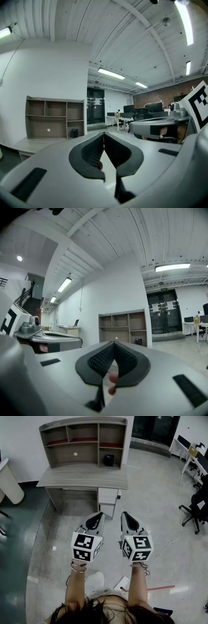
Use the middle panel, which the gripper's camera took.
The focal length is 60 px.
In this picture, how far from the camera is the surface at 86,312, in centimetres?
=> The depth is 177.5 cm.
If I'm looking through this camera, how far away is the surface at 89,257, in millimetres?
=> It's roughly 1250 mm from the lens.
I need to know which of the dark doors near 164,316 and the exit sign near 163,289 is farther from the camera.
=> The dark doors is further.
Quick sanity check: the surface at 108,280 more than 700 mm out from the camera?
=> yes
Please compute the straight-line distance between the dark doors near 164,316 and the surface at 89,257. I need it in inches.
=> Approximately 163.5 in.
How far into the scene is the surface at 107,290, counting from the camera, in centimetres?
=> I'd say 140.1 cm.
